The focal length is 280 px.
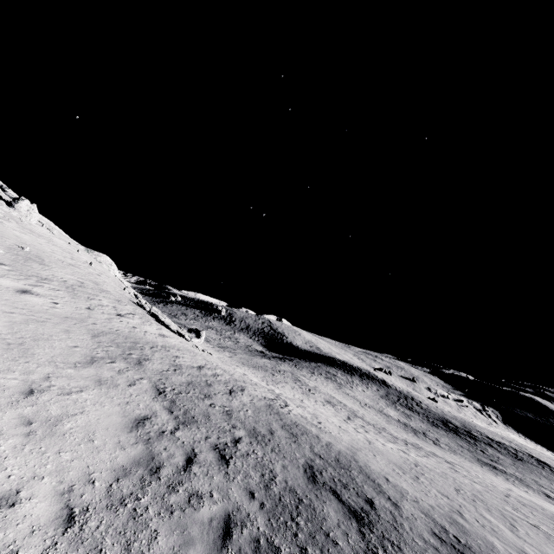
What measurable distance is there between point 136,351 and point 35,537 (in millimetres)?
9931

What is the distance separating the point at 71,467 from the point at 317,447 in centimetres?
848

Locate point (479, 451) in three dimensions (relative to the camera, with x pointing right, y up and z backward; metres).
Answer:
(31.51, -27.08, -43.00)

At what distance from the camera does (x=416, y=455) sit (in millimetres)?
20266

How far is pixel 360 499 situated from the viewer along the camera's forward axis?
874 centimetres

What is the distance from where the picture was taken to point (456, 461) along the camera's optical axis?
3038cm

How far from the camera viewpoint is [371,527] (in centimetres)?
764

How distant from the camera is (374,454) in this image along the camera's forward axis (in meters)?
13.4

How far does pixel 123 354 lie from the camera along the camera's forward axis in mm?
12891

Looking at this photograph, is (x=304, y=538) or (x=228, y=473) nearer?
(x=304, y=538)

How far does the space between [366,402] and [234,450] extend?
49783mm

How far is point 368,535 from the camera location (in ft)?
23.9

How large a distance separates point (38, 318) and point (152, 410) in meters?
7.22

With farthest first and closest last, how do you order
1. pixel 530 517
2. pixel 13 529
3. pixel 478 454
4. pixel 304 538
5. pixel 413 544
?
pixel 478 454 → pixel 530 517 → pixel 413 544 → pixel 304 538 → pixel 13 529

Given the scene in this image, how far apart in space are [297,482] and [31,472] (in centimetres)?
672

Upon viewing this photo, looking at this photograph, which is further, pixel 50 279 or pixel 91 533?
pixel 50 279

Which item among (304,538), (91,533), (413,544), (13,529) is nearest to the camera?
(13,529)

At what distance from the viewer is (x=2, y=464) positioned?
544 cm

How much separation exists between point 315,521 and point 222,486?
2578 millimetres

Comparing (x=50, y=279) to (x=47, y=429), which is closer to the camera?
(x=47, y=429)

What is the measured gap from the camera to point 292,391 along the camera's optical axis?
3319 cm

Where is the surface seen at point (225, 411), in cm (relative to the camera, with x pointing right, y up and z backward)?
(-215, -561, -1155)

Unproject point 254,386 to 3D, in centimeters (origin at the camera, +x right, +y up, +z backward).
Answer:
(-146, -725, -1834)
